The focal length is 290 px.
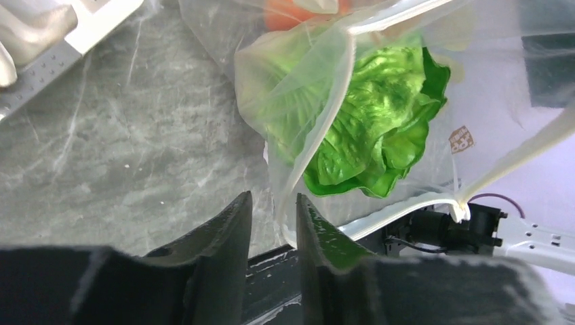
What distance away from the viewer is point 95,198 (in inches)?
9.10

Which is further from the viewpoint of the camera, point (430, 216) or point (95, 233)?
point (430, 216)

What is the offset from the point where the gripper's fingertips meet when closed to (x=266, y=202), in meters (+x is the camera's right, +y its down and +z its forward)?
(-0.017, 0.027, 0.195)

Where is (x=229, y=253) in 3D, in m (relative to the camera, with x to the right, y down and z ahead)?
(-0.017, 0.026, 0.085)

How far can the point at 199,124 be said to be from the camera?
28.8 cm

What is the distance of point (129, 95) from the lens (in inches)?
9.69

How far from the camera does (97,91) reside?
0.758 feet

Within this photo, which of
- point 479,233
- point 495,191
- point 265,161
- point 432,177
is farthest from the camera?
point 495,191

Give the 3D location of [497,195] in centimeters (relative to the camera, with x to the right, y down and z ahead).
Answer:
(50.4, 7.4, 69.3)

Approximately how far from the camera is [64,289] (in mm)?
31

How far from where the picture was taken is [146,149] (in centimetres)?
25.6

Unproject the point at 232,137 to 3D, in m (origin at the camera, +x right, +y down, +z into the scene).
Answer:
(-0.058, -0.029, 0.313)

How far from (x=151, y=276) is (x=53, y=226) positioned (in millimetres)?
231

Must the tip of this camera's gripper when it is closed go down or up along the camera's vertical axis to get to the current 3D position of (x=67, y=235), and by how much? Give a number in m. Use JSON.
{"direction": "down", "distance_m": 0.037}

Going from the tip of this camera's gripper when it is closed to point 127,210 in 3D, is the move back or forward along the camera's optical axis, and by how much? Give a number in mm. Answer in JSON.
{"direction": "forward", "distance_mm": 98}

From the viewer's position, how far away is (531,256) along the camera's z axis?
410 millimetres

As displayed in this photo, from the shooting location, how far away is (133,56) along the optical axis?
248 millimetres

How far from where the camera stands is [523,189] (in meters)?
0.652

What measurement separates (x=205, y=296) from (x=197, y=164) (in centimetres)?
23.8

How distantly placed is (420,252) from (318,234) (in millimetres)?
508

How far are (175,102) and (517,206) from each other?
29.99 inches

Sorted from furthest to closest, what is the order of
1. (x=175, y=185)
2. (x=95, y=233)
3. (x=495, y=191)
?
(x=495, y=191)
(x=175, y=185)
(x=95, y=233)

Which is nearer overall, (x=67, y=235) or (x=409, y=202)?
(x=67, y=235)

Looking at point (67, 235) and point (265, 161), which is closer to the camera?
point (67, 235)

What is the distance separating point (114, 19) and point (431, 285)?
0.659 feet

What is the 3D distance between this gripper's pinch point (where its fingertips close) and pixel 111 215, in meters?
0.166

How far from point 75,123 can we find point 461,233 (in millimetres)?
523
